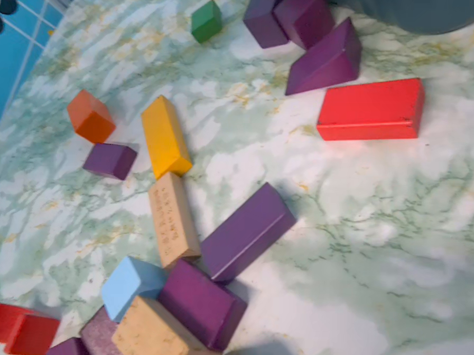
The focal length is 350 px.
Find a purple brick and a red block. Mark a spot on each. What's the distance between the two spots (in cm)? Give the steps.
Purple brick: pixel (257, 224), depth ≈ 21.3 cm
Red block: pixel (373, 110), depth ≈ 20.5 cm
Gap in the image plane ≈ 9.2 cm
Depth gap = 21.3 − 20.5 = 0.8 cm
Total distance = √(gap in the image plane² + depth gap²) = √(9.2² + 0.8²) = 9.2 cm
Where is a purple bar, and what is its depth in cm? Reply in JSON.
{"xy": [196, 301], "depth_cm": 21.1}
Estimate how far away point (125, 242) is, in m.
0.29
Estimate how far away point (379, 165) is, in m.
0.20
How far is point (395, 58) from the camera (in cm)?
23.1
